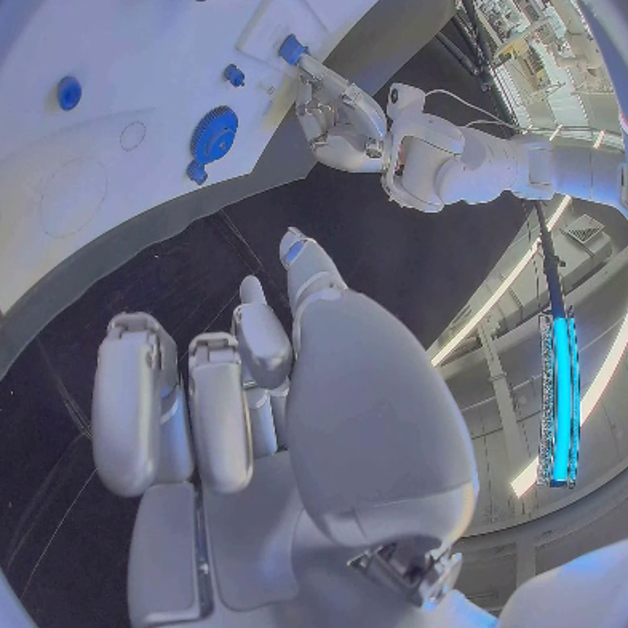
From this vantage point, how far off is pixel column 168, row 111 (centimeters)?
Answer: ~13.0 centimeters
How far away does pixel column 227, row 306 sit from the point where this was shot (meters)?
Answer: ~0.827 meters
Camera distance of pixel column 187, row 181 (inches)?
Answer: ~9.0 inches
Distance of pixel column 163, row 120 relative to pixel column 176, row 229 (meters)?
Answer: ~0.182 meters
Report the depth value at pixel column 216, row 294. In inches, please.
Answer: ~31.8 inches
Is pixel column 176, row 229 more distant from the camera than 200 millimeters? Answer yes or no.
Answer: yes
